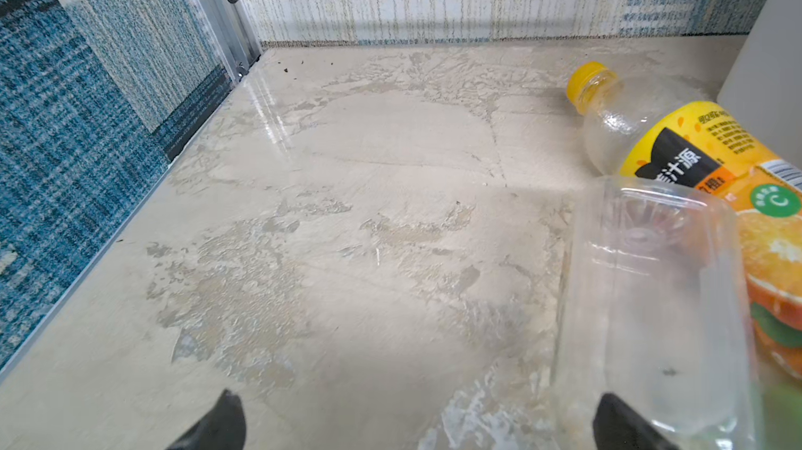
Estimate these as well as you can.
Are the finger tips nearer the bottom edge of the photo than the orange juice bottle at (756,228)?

yes

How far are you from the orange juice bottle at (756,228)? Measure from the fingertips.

0.156 metres

